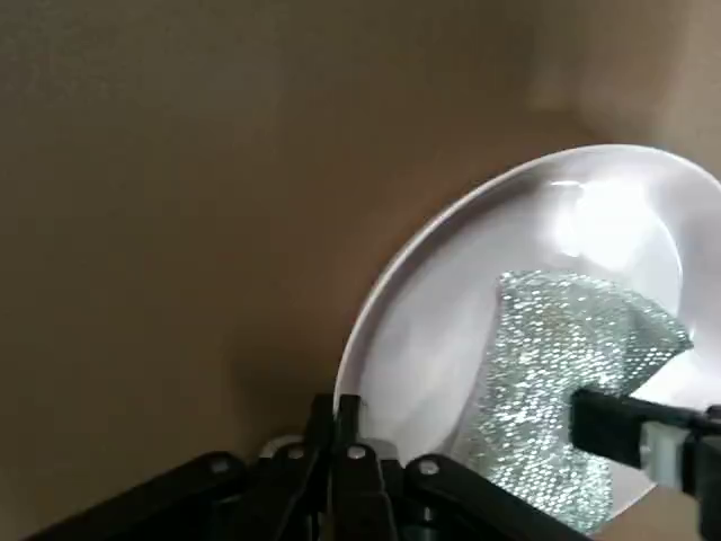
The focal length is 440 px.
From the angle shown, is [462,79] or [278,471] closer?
[278,471]

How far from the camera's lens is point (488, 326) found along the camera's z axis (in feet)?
0.556

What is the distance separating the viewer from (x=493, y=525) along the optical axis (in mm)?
83

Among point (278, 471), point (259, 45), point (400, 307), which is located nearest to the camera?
point (278, 471)

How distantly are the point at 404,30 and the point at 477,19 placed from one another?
0.96 inches

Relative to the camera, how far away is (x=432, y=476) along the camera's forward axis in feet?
0.324

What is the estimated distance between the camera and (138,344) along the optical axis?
5.61 inches

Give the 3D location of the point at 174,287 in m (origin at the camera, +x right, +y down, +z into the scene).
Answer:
(-0.060, 0.004, 0.140)

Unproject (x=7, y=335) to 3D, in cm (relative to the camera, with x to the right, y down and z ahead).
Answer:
(-10.8, 1.8, 13.1)

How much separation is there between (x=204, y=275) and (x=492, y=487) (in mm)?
103

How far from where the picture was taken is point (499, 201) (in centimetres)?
15.6

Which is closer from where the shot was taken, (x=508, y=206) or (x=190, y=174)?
(x=190, y=174)

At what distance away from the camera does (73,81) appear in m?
0.115

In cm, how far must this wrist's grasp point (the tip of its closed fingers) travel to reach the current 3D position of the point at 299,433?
2.4

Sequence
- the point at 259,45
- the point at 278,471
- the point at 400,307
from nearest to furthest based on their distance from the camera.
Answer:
the point at 278,471
the point at 259,45
the point at 400,307

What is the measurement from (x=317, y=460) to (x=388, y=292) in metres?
0.063

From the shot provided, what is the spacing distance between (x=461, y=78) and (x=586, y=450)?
15.1 cm

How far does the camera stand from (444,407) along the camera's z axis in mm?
173

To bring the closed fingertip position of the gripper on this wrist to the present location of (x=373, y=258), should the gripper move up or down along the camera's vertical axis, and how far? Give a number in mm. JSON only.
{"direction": "up", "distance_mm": 57}

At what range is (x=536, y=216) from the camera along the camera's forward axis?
162 millimetres

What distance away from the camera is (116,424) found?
0.150m

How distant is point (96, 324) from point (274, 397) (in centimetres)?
6.5

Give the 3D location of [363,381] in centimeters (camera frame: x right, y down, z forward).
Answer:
(0.0, 3.8, 16.0)

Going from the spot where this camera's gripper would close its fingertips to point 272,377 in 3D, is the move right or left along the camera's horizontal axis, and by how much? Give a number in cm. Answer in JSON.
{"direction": "left", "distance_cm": 2.5}

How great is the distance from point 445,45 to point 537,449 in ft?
0.526

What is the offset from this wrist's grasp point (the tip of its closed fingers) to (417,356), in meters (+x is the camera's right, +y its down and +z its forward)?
(0.029, -0.021, 0.008)
